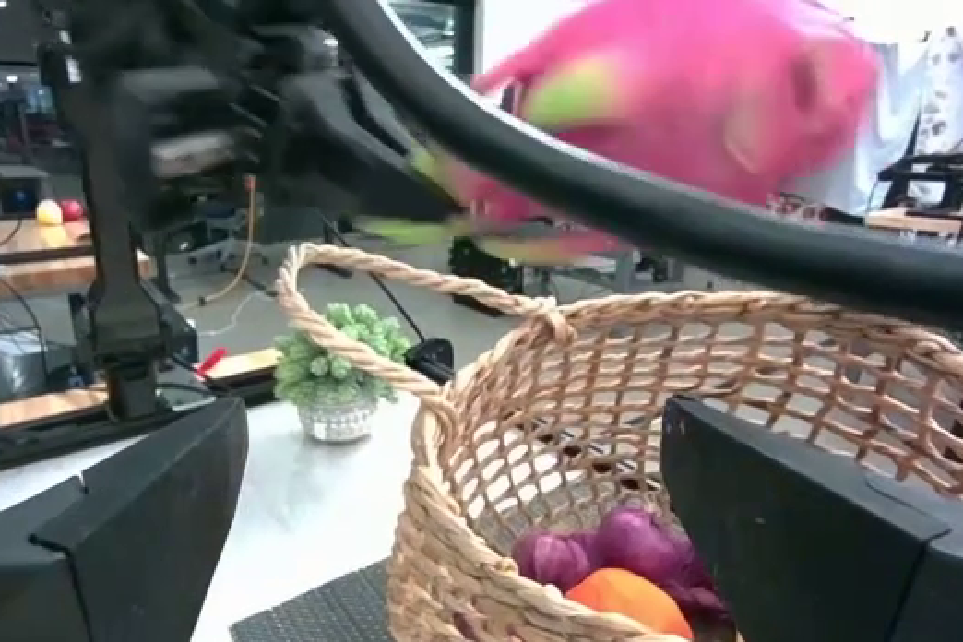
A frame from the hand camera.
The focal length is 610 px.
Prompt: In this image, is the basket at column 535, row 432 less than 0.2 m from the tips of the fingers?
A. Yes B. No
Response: B. No

